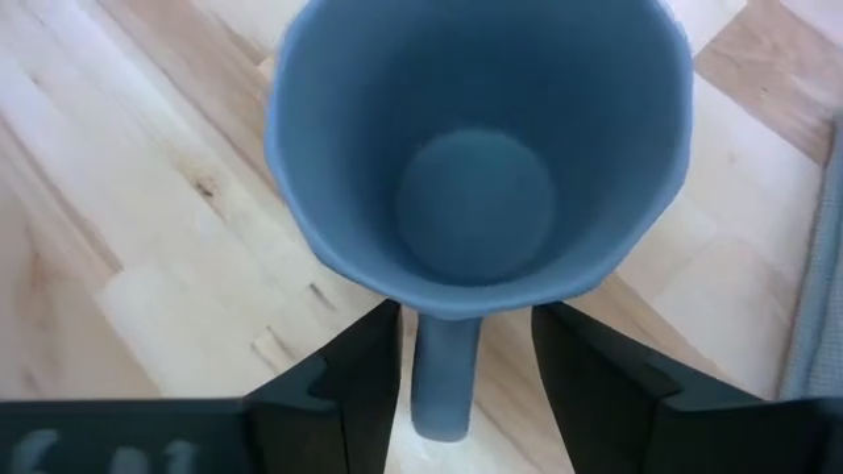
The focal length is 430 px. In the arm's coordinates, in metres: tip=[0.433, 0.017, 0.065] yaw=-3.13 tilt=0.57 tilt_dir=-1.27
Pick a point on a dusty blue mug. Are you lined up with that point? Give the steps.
Dusty blue mug: at (478, 124)
Where the gripper would land: (465, 315)
Error right in the image ~ 0.003 m
Error up in the image ~ 0.065 m
Image right, in the arm's axes = (cos(yaw), sin(yaw)) = (cos(-3.13), sin(-3.13)) = (-1.000, -0.012)
Image up, in the arm's axes = (-sin(yaw), cos(yaw)) = (0.012, -1.000)
Move = error right * image right + error up * image up = 0.003 * (-1.000, -0.012) + 0.065 * (0.012, -1.000) = (-0.002, -0.065) m
New position = tip + move = (0.433, 0.017) + (-0.002, -0.065) = (0.431, -0.048) m
Distance to move = sqrt((-0.002)**2 + (-0.065)**2) = 0.065 m
Lined up (within 0.02 m)? 0.065 >= 0.02, so no
